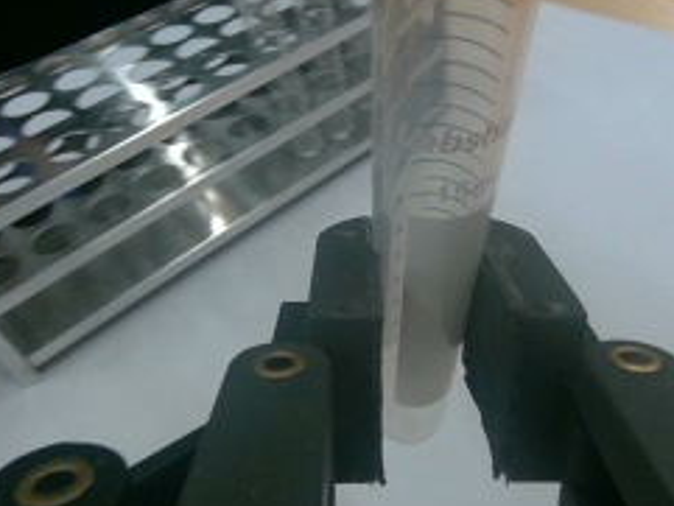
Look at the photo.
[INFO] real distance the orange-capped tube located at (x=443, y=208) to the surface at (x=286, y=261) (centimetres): 19.9
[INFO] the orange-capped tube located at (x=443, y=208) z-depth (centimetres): 7.7
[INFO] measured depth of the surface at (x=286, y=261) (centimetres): 27.2
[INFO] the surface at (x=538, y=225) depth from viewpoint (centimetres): 26.1
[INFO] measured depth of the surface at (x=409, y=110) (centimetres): 6.8
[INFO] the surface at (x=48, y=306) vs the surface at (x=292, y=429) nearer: surface at (x=292, y=429)
